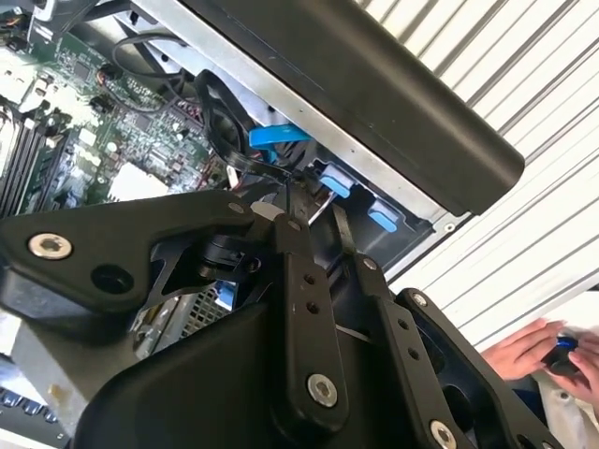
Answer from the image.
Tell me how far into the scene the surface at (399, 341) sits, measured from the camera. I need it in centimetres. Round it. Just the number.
9

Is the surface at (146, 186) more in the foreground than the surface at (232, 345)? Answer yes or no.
No.

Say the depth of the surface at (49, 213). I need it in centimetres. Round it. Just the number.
7

